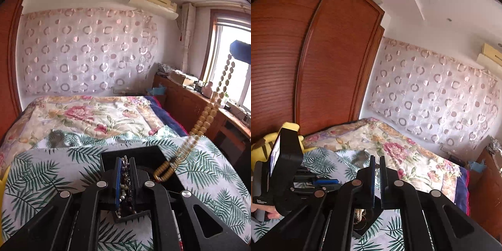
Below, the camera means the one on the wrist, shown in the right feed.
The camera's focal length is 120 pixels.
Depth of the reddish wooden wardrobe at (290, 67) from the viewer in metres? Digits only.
0.60

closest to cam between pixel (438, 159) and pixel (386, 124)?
pixel (438, 159)

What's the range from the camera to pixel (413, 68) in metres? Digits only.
1.80

